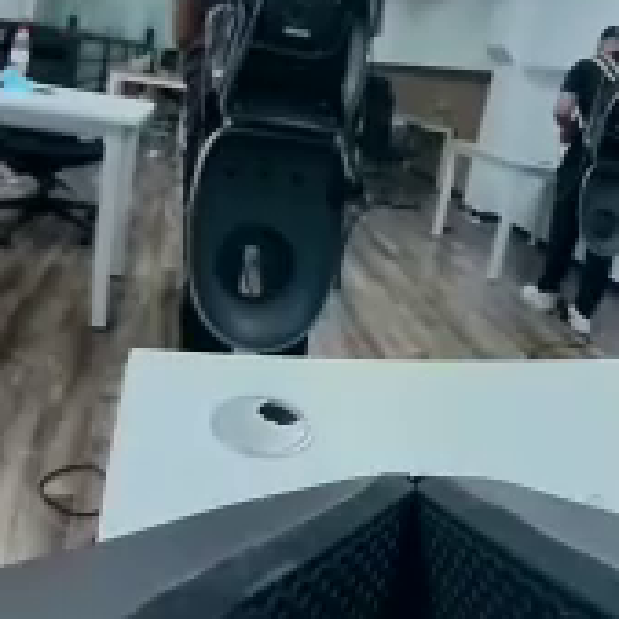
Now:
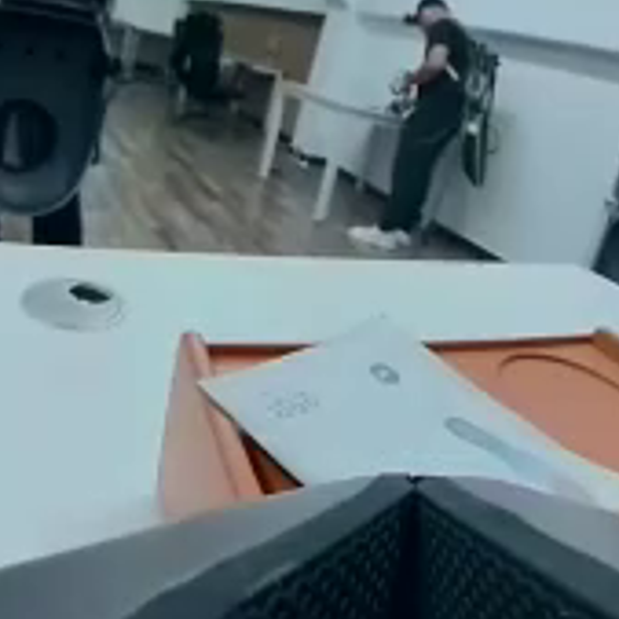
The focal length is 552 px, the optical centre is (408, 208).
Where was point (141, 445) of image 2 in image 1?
hidden
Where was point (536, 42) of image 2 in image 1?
out of view
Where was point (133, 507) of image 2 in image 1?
out of view
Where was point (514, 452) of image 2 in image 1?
out of view
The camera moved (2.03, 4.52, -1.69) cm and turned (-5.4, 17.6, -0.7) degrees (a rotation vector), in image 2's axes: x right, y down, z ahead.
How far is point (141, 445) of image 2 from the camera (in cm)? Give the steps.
Match in image 1: hidden, so can't triangulate
Estimated depth: about 23.2 cm
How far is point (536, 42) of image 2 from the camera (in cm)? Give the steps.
Match in image 1: out of view, so can't triangulate
Estimated depth: about 325.3 cm
